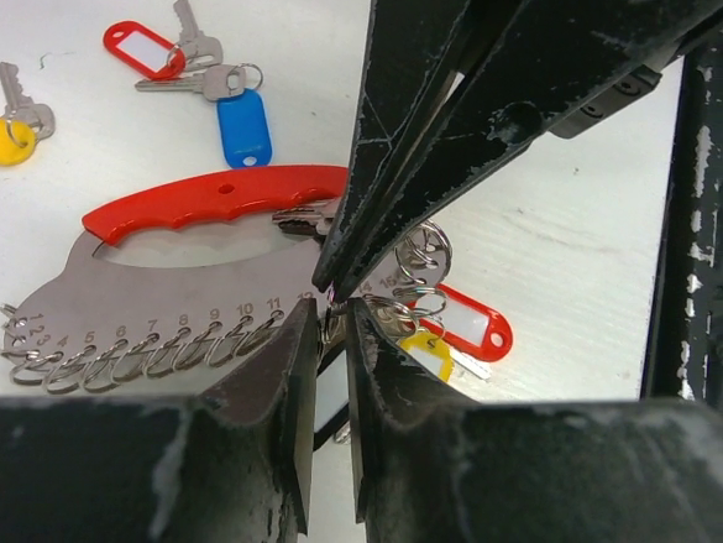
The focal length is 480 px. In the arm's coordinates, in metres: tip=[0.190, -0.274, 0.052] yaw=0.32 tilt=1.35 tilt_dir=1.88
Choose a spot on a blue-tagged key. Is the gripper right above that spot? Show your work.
Blue-tagged key: pixel (241, 115)
Going straight down, the gripper lands at: (331, 307)
Offset right in the image ~ -0.041 m
Offset up in the image ~ 0.107 m
Image right, in the arm's axes = (cos(yaw), sin(yaw)) = (cos(0.32), sin(0.32)) = (0.949, 0.315)
Image up, in the arm's axes = (-sin(yaw), cos(yaw)) = (-0.315, 0.949)
Move = offset right * image right + offset up * image up = -0.041 * (0.949, 0.315) + 0.107 * (-0.315, 0.949) = (-0.073, 0.089) m
Target = tip + move = (0.190, -0.274) + (-0.073, 0.089) = (0.117, -0.185) m
Length of the move = sqrt((-0.073)**2 + 0.089**2) = 0.115 m
Lined up (within 0.02 m)? 0.115 >= 0.02, so no
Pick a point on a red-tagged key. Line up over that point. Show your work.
Red-tagged key: pixel (129, 41)
Going straight down, the gripper lands at: (331, 307)
Offset right in the image ~ -0.102 m
Offset up in the image ~ 0.154 m
Image right, in the arm's axes = (cos(yaw), sin(yaw)) = (cos(0.32), sin(0.32)) = (0.949, 0.315)
Image up, in the arm's axes = (-sin(yaw), cos(yaw)) = (-0.315, 0.949)
Move = offset right * image right + offset up * image up = -0.102 * (0.949, 0.315) + 0.154 * (-0.315, 0.949) = (-0.145, 0.114) m
Target = tip + move = (0.190, -0.274) + (-0.145, 0.114) = (0.045, -0.160) m
Length of the move = sqrt((-0.145)**2 + 0.114**2) = 0.184 m
Lined up before moving (within 0.02 m)? 0.184 >= 0.02, so no
